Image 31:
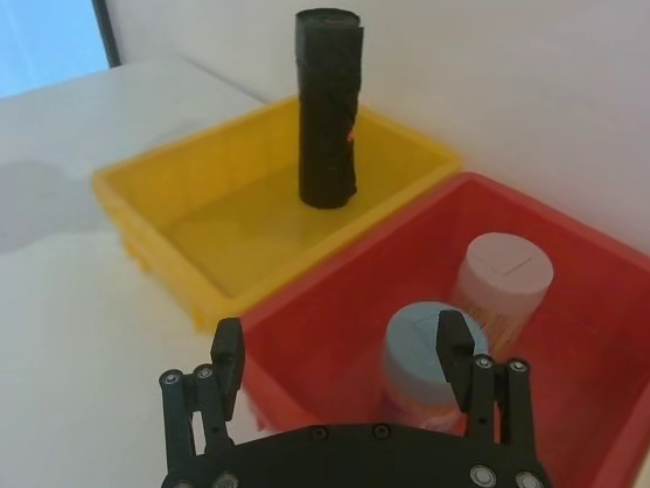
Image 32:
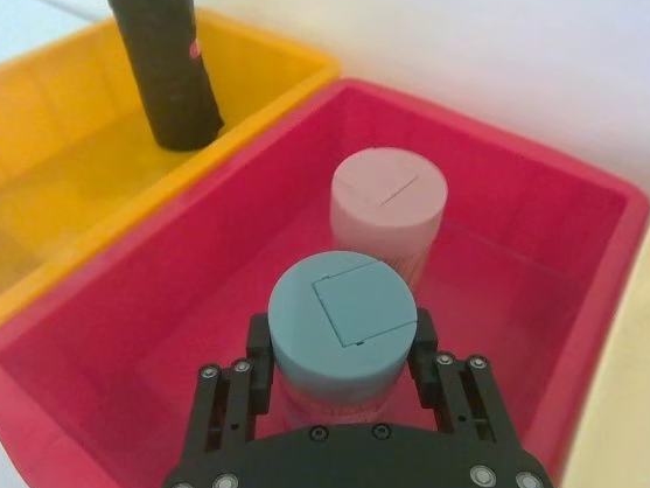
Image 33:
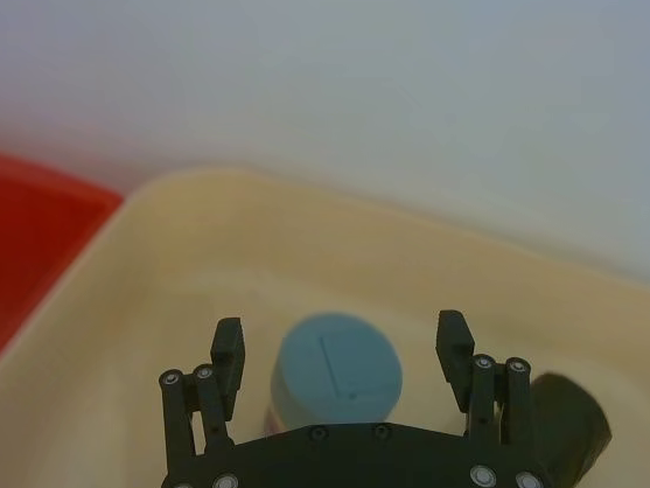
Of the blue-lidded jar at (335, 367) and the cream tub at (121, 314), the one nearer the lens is the blue-lidded jar.
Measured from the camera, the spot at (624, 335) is 11 inches away.
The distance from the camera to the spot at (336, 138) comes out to 10 inches.
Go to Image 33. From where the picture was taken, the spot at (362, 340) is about 6 inches away.
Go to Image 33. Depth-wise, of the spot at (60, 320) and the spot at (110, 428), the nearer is the spot at (60, 320).
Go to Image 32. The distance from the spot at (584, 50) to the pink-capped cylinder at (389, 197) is 6 inches.
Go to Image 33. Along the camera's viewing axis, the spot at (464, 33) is 8 inches out.
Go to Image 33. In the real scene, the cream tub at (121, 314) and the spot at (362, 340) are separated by 5 inches, point to point.
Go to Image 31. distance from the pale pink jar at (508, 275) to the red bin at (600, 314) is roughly 4 inches
